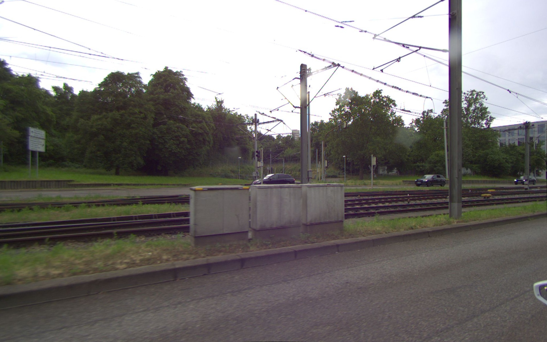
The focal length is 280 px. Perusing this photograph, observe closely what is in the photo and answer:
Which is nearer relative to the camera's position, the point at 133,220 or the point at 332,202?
the point at 332,202

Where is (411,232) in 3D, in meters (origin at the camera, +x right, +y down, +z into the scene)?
(3.26, 1.38, 6.74)

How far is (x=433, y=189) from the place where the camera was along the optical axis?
1008 inches

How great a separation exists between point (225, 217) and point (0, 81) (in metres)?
49.5

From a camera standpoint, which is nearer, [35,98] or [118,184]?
[118,184]

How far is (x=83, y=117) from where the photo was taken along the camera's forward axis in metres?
31.5

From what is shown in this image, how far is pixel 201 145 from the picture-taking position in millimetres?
39259

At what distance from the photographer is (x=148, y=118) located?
33695 mm

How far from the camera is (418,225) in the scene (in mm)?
7364

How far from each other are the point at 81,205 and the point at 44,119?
126 feet

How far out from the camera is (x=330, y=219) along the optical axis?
6625 mm

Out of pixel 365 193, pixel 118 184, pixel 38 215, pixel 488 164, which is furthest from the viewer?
pixel 488 164

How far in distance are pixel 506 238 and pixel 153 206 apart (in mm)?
10975

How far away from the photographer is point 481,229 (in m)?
7.67

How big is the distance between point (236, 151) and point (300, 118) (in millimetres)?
46838

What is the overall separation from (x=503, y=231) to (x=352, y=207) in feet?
18.4

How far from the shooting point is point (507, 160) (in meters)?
57.0

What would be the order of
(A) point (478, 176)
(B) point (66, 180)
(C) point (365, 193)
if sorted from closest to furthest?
(C) point (365, 193) < (B) point (66, 180) < (A) point (478, 176)

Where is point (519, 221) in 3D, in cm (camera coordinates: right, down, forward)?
(792, 151, 912)

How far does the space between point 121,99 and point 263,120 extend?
15.8 metres

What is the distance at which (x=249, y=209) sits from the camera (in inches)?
230

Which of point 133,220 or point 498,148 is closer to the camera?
point 133,220

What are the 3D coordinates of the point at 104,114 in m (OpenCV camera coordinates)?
(-17.97, -5.93, 29.55)
